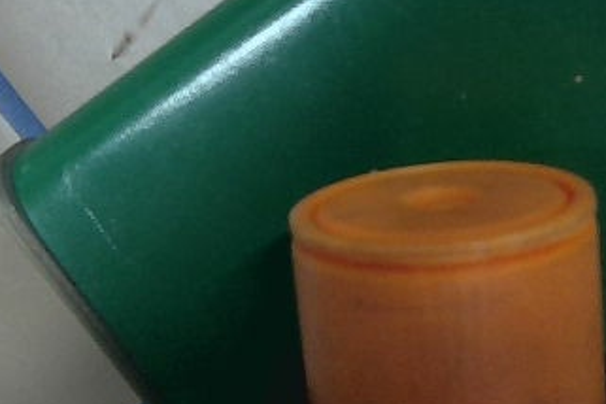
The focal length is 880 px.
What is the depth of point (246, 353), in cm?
19.0
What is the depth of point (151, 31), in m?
0.258
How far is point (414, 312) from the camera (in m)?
0.124
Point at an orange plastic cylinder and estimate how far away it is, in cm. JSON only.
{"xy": [446, 276], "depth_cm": 12.3}
